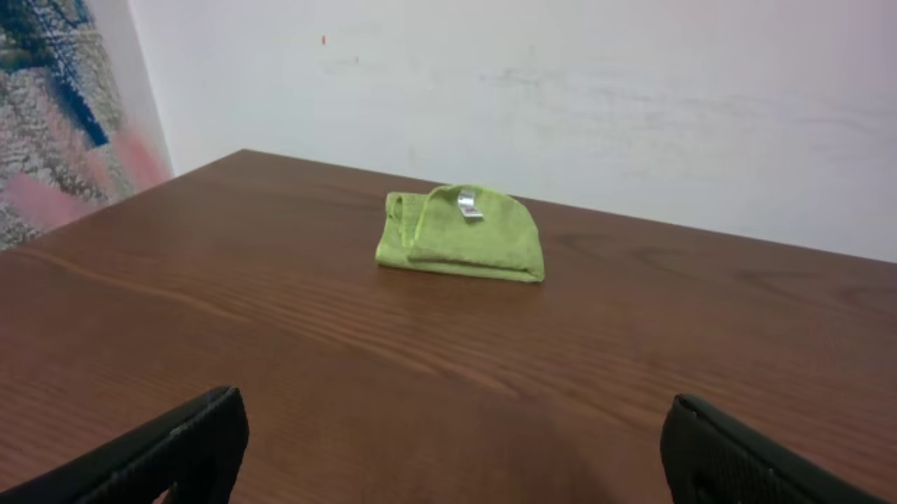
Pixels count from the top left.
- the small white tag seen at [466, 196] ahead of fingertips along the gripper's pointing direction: 15.9 inches
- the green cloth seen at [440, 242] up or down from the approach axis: down
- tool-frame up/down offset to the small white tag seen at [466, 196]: down by 3.7 inches
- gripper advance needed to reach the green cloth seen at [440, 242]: 13.5 inches
